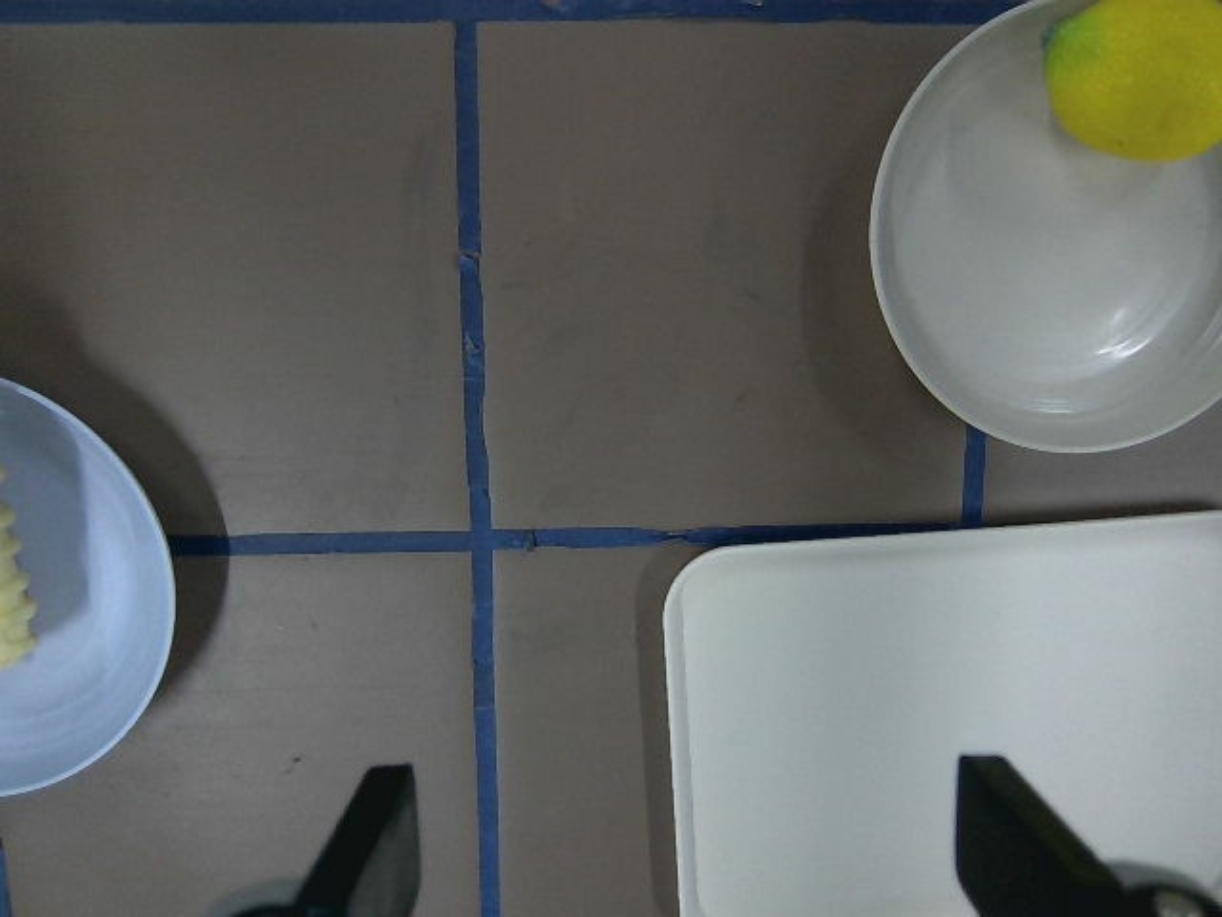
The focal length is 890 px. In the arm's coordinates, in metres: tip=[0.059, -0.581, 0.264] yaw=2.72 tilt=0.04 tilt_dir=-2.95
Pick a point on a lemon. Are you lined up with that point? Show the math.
Lemon: pixel (1131, 65)
Where the gripper would land: (621, 531)
Gap right in the image ~ 0.202 m
Gap up in the image ~ 0.192 m
Image right, in the arm's axes = (cos(yaw), sin(yaw)) = (cos(2.72), sin(2.72)) = (-0.912, 0.409)
Image up, in the arm's axes = (-sin(yaw), cos(yaw)) = (-0.409, -0.912)
Move = gap right * image right + gap up * image up = 0.202 * (-0.912, 0.409) + 0.192 * (-0.409, -0.912) = (-0.263, -0.092) m
Goal = tip + move = (0.059, -0.581) + (-0.263, -0.092) = (-0.204, -0.673) m
Length of the move = sqrt((-0.263)**2 + (-0.092)**2) = 0.279 m
Lined up (within 0.02 m)? 0.279 >= 0.02, so no
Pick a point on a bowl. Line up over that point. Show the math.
Bowl: pixel (96, 554)
Where the gripper would land: (621, 531)
Gap right in the image ~ -0.247 m
Gap up in the image ~ -0.004 m
Image right, in the arm's axes = (cos(yaw), sin(yaw)) = (cos(2.72), sin(2.72)) = (-0.912, 0.409)
Image up, in the arm's axes = (-sin(yaw), cos(yaw)) = (-0.409, -0.912)
Move = gap right * image right + gap up * image up = -0.247 * (-0.912, 0.409) + (-0.004) * (-0.409, -0.912) = (0.227, -0.097) m
Goal = tip + move = (0.059, -0.581) + (0.227, -0.097) = (0.286, -0.678) m
Length of the move = sqrt(0.227**2 + (-0.097)**2) = 0.247 m
Lined up before the move (within 0.02 m)? 0.247 >= 0.02, so no
